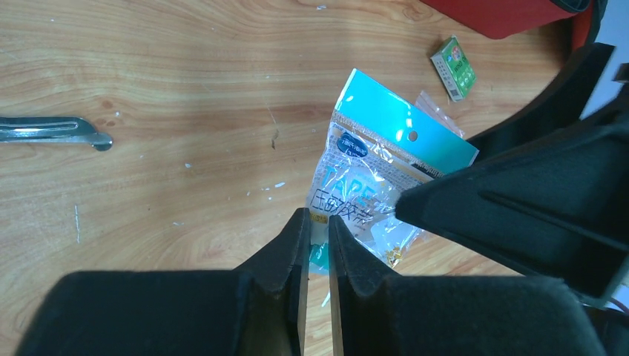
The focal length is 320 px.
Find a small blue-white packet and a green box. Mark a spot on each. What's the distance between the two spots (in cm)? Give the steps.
Small blue-white packet: pixel (394, 150), depth ≈ 14.7 cm
Green box: pixel (451, 62), depth ≈ 33.1 cm
Gap across the image ≈ 15.0 cm
Depth gap = 33.1 - 14.7 = 18.4 cm
Total distance = sqrt(gap across the image^2 + depth gap^2) = sqrt(15.0^2 + 18.4^2) = 23.7 cm
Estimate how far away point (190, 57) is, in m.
0.214
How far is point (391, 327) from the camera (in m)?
0.031
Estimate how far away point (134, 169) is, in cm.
20.0
